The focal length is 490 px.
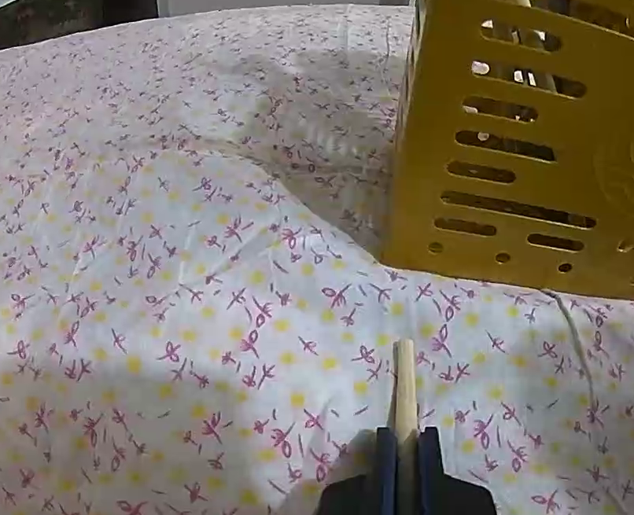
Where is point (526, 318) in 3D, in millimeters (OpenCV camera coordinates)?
(67, 19, 145)

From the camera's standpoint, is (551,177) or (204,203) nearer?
(551,177)

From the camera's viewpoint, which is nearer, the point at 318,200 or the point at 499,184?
the point at 499,184

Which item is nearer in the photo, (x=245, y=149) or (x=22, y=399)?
(x=22, y=399)

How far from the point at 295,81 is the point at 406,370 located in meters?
0.175

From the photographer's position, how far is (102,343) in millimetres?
138

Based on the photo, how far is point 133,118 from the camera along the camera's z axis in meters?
0.220

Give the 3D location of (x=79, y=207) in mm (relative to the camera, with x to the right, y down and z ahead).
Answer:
(-96, -23, 178)

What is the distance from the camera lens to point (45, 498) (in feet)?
0.348

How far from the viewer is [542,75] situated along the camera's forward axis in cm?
10.7

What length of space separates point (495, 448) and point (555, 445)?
1.9cm

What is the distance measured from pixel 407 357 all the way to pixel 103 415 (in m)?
0.090

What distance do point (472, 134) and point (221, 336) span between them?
0.299 ft

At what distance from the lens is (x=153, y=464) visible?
0.115 meters

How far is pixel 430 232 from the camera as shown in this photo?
0.149 m

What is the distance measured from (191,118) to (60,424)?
0.147 meters

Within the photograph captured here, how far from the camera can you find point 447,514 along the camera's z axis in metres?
0.076

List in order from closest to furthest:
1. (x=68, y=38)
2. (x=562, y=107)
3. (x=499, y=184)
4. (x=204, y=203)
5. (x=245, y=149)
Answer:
(x=562, y=107) < (x=499, y=184) < (x=204, y=203) < (x=245, y=149) < (x=68, y=38)

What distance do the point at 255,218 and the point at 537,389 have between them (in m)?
0.109

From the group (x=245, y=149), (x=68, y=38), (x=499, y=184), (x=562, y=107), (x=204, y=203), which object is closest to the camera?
(x=562, y=107)

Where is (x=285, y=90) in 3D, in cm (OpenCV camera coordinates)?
(-1.8, -8.5, 23.8)

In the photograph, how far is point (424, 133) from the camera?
0.125 metres

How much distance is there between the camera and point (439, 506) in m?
0.078
